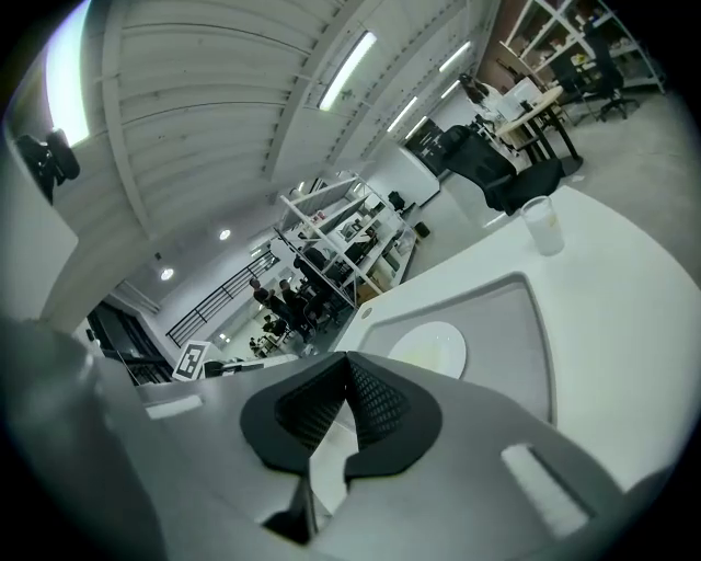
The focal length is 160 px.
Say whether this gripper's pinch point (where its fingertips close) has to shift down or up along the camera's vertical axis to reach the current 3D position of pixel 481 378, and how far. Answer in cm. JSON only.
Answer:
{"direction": "down", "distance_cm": 6.0}

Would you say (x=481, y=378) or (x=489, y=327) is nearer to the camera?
(x=481, y=378)

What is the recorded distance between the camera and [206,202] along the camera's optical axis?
1587 mm

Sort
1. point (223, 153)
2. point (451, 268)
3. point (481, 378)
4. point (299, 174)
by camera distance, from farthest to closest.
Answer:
point (299, 174)
point (223, 153)
point (451, 268)
point (481, 378)

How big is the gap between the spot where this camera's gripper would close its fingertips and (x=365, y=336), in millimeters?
323

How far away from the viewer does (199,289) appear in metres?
5.159

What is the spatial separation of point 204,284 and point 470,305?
788.3cm

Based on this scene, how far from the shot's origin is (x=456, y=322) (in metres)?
0.222

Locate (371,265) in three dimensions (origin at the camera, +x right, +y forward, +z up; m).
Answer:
(0.256, 1.956, 0.107)

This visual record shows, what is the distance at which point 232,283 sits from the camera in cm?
608.3

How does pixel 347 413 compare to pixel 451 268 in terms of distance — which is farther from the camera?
pixel 451 268

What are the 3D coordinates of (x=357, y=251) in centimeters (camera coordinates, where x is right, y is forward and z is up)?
(12.7, 290.5, 41.2)

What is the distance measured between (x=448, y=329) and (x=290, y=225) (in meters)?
2.297

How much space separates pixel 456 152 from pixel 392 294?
1268mm

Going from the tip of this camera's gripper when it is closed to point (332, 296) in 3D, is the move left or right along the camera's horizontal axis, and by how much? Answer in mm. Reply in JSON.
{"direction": "left", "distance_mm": 263}

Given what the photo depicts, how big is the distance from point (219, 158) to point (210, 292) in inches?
238.77

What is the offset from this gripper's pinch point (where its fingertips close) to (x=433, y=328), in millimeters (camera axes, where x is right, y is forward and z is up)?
(145, 145, -36)

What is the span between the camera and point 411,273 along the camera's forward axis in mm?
2321

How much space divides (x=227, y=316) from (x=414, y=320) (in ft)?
24.398

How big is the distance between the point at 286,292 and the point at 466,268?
3173 mm

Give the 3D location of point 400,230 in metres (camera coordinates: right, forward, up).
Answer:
(0.916, 2.912, 0.809)

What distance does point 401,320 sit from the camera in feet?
1.130

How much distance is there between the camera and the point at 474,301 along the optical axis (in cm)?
21.6

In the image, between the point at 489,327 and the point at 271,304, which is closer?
the point at 489,327

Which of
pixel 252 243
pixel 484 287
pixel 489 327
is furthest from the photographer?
pixel 252 243

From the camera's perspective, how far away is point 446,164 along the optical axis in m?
1.012

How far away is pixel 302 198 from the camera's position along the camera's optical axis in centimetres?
183.7
